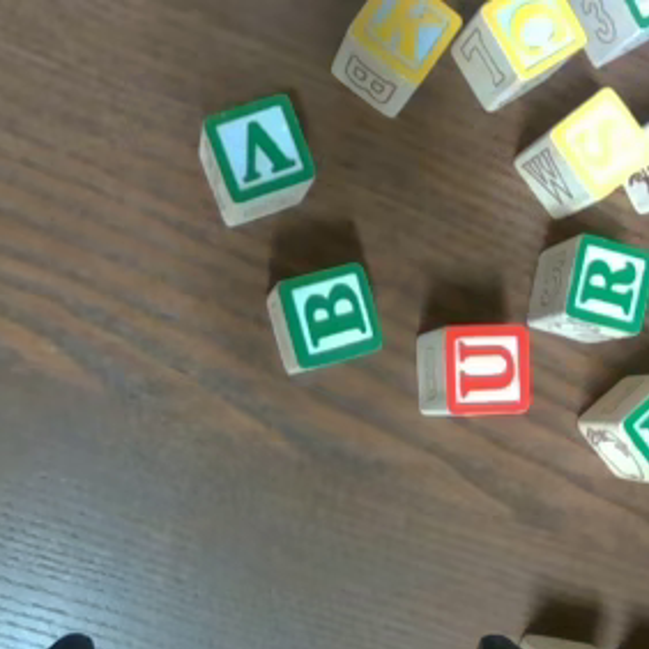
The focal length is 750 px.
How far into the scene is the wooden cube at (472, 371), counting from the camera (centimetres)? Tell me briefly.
The depth of the wooden cube at (472, 371) is 25.4 centimetres.

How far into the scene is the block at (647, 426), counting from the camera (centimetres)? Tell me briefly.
The depth of the block at (647, 426) is 26.2 centimetres.

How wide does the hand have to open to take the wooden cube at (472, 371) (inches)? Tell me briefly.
For the wooden cube at (472, 371), the width is 1.5 inches.

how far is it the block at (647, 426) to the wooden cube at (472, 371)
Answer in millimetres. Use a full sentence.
The direct distance between the block at (647, 426) and the wooden cube at (472, 371) works out to 68 millimetres.

